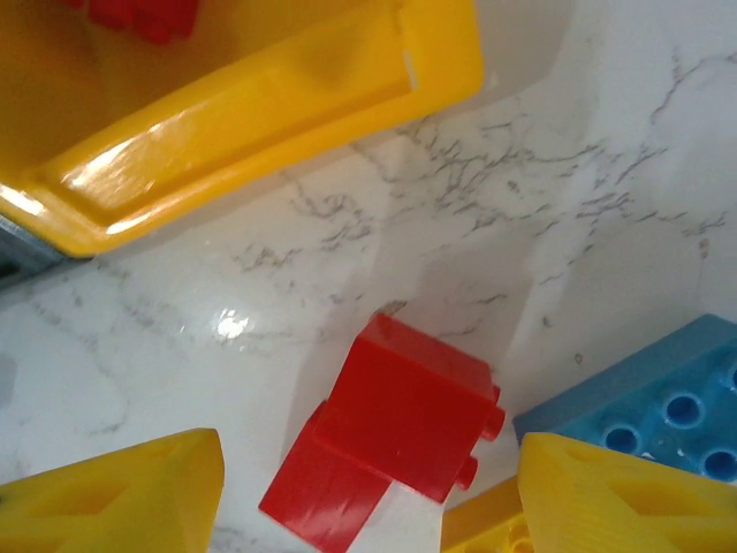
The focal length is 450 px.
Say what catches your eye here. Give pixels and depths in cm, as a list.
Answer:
- yellow-orange bin [265, 103]: 10.3 cm

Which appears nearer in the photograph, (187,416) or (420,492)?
(420,492)

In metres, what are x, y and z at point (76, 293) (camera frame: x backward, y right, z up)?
(-0.168, -0.109, -0.005)

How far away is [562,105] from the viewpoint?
0.414 ft

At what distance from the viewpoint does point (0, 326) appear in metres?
0.178

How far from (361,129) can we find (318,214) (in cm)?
4.0

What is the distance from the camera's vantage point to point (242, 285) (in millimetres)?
154

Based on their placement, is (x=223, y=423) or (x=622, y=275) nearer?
(x=622, y=275)

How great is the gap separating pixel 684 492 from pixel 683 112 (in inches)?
3.96

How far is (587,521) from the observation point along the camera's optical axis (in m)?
0.066

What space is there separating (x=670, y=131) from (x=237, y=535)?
0.193m

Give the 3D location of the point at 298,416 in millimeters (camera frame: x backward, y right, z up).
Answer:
(-156, -24, -47)

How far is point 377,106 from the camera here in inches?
4.20

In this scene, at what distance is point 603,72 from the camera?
0.404 feet

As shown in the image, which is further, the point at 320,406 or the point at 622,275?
the point at 320,406

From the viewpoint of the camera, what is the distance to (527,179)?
131 mm

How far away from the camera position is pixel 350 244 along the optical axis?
0.144 meters

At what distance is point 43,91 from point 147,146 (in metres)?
0.039
